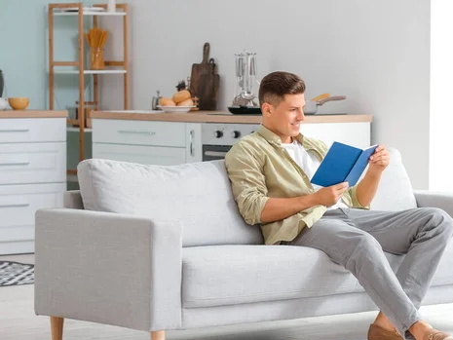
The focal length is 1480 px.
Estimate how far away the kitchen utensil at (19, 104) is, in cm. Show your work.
Edges: (7, 102), (29, 101)
Physical size: about 12.9 cm
Size in pixels = sqrt((29 - 7)^2 + (102 - 101)^2) = 22 px
Distance = focal length * physical size / size in pixels = 1480 * 12.9 / 22 = 867.8 cm
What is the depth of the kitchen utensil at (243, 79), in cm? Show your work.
Edges: (245, 52), (245, 106)
Physical size: about 30.3 cm
Size in pixels = 106 - 52 = 54 px
Distance = focal length * physical size / size in pixels = 1480 * 30.3 / 54 = 830.4 cm
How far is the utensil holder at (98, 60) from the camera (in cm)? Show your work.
Edges: (97, 47), (97, 69)
Physical size: about 14.6 cm
Size in pixels = 69 - 47 = 22 px
Distance = focal length * physical size / size in pixels = 1480 * 14.6 / 22 = 982.2 cm
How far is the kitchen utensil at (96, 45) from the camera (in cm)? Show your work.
Edges: (97, 26), (92, 69)
Physical size: about 28.4 cm
Size in pixels = sqrt((97 - 92)^2 + (69 - 26)^2) = 43 px
Distance = focal length * physical size / size in pixels = 1480 * 28.4 / 43 = 977.5 cm
